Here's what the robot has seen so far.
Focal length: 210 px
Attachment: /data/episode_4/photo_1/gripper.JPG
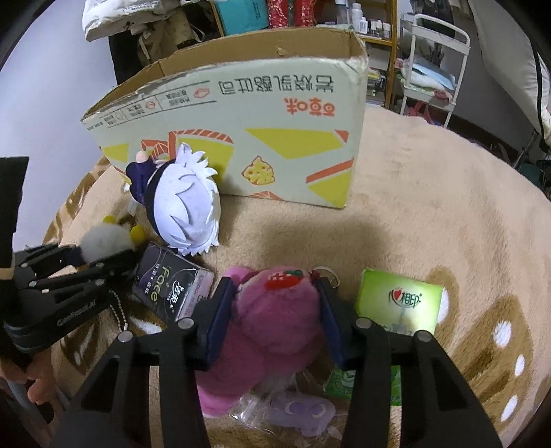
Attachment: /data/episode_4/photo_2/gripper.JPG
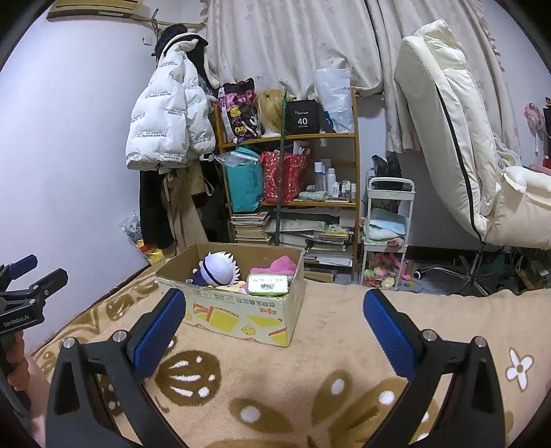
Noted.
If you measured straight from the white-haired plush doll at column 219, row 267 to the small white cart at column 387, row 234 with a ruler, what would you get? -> 27.6 inches
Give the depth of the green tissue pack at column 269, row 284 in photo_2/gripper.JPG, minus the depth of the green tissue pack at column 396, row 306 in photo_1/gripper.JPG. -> 7.2 inches
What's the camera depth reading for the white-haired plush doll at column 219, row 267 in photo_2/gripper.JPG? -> 16.2 inches
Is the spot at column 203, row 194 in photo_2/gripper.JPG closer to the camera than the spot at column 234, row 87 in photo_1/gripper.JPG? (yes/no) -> no
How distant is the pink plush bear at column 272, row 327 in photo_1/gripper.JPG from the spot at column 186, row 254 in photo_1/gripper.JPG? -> 3.6 inches
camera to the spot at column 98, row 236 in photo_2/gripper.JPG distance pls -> 36.9 inches
